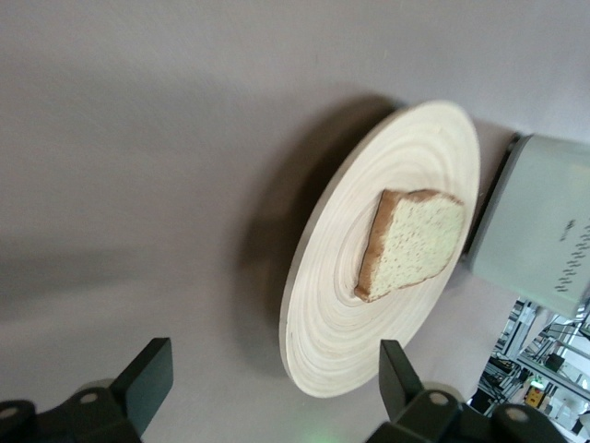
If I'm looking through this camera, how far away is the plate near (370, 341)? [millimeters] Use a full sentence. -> In camera coordinates, the plate near (370, 341) has a depth of 406 mm.
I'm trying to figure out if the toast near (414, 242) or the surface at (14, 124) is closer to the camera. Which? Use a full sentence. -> When the toast near (414, 242) and the surface at (14, 124) are compared by distance to the camera, the closer is the surface at (14, 124).
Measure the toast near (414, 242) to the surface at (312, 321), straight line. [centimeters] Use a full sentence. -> The toast near (414, 242) and the surface at (312, 321) are 14.1 cm apart.
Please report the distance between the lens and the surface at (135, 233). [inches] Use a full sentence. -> The depth of the surface at (135, 233) is 7.8 in.
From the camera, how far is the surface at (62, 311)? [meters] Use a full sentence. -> From the lens, the surface at (62, 311) is about 0.187 m away.
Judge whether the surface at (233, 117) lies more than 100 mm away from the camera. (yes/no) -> yes
